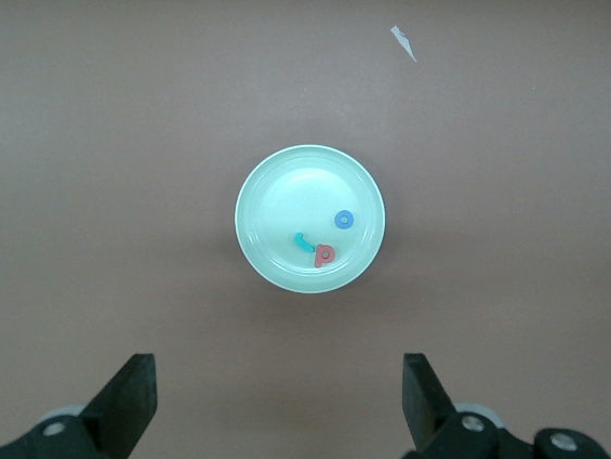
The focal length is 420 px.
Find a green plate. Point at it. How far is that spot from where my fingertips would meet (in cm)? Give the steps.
Where the fingertips would meet: at (280, 362), depth ≈ 16.4 cm
Green plate: at (309, 214), depth ≈ 57.5 cm
Forward = object depth - fingertip depth = 57.5 - 16.4 = 41.1 cm
Right of the fingertips ≈ 1.4 cm
Down from the fingertips ≈ -4.7 cm
Total distance = sqrt(forward^2 + right^2 + down^2) = sqrt(41.1^2 + 1.4^2 + (-4.7)^2) = 41.4 cm
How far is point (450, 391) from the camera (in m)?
0.598
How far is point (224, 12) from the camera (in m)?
0.554
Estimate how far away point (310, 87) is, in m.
0.561
